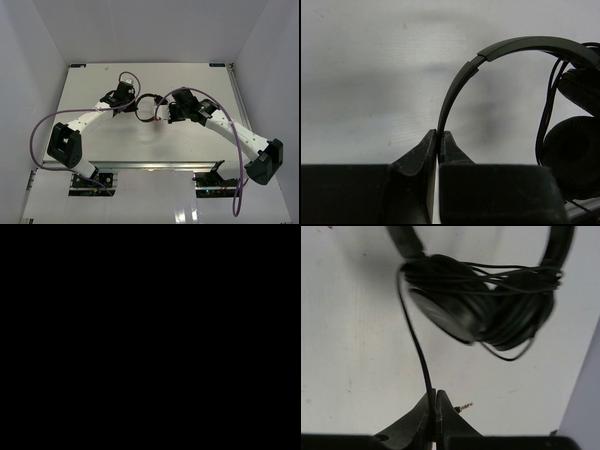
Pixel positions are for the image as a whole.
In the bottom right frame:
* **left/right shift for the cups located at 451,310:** right 1.0cm
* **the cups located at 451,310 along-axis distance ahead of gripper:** 6.3cm
